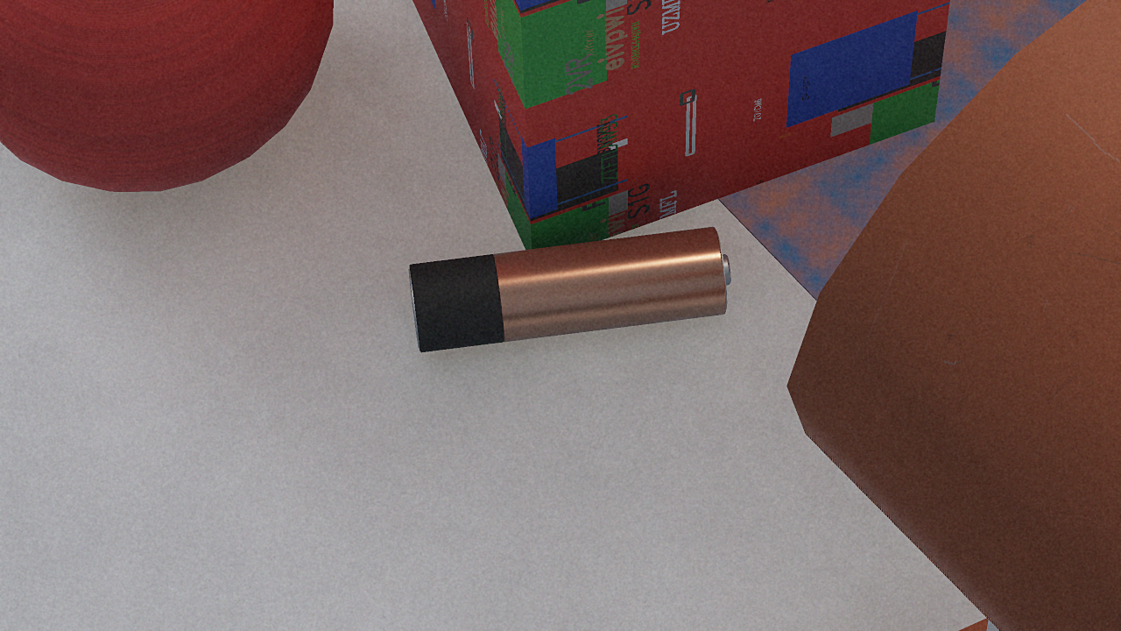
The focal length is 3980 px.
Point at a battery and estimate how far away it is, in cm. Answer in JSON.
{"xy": [568, 289], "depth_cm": 63.3}
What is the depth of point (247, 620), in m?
0.62
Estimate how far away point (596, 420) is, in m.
0.64
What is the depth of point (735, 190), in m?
0.66
